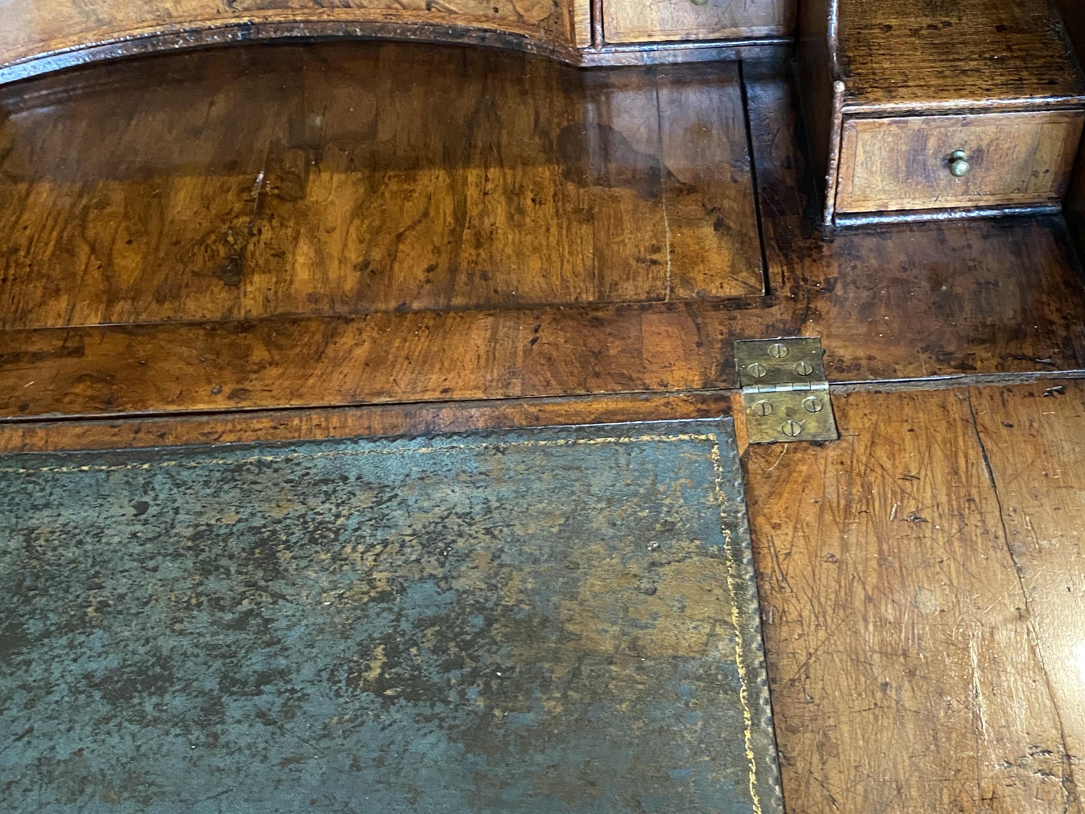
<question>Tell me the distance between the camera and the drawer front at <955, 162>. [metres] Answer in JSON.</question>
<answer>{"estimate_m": 1.194}</answer>
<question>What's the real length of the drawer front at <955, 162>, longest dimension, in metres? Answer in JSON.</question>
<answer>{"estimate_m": 0.132}</answer>
